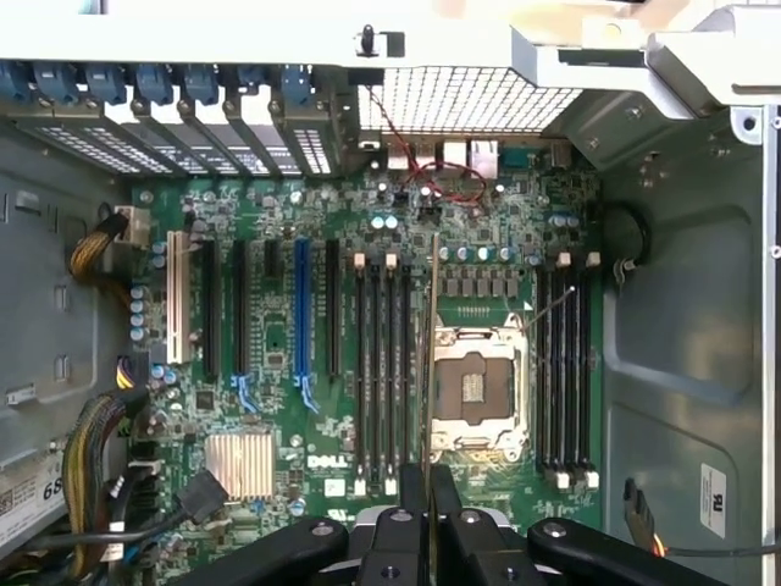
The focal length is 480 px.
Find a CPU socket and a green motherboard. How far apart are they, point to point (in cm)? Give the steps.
CPU socket: at (481, 363), depth ≈ 33.2 cm
Green motherboard: at (288, 385), depth ≈ 32.9 cm
Gap across the image ≈ 13.3 cm
Depth gap = 33.2 - 32.9 = 0.3 cm
Total distance = √(gap across the image² + depth gap²) = √(13.3² + 0.3²) = 13.3 cm
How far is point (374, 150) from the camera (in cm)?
31.9
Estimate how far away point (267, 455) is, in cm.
32.3
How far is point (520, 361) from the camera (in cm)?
33.4
